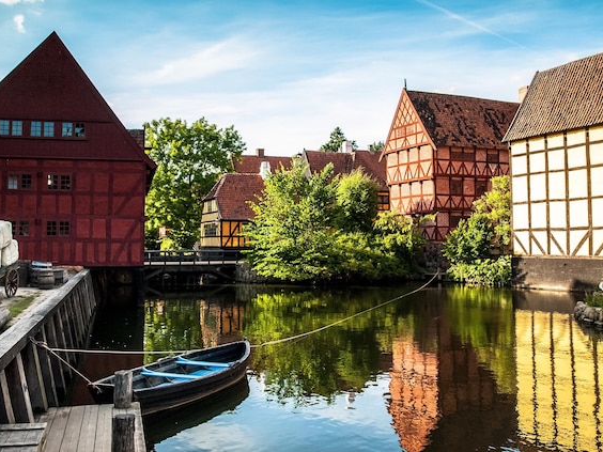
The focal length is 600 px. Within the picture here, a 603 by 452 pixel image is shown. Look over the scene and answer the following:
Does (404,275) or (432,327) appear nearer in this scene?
(432,327)

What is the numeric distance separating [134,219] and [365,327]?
1251cm

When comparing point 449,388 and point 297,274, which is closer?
point 449,388

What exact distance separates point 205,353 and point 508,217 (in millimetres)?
28777

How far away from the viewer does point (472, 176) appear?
44771 millimetres

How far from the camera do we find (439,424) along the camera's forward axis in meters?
11.3

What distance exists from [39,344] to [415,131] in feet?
127

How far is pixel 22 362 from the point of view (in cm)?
995

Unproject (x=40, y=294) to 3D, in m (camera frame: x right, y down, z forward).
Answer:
(-7.21, 1.89, 16.53)

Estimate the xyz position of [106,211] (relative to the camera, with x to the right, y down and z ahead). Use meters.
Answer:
(-9.06, -0.69, 27.84)

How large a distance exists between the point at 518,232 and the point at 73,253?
954 inches

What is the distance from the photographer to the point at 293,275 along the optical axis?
38.7 meters

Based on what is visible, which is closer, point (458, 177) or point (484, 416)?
point (484, 416)

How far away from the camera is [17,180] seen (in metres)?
27.1

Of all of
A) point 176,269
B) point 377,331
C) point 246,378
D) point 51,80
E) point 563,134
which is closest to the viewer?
point 246,378

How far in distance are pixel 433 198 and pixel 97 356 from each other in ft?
101

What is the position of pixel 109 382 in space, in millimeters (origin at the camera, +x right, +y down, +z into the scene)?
(-3709, 3017, 11592)

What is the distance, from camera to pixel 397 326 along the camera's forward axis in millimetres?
22298

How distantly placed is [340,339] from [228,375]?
22.6 ft

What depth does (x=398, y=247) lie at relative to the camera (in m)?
42.0

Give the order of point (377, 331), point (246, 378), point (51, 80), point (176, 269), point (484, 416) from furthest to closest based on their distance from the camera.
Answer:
1. point (176, 269)
2. point (51, 80)
3. point (377, 331)
4. point (246, 378)
5. point (484, 416)

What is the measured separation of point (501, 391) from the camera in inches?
530

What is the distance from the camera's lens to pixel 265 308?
28096mm
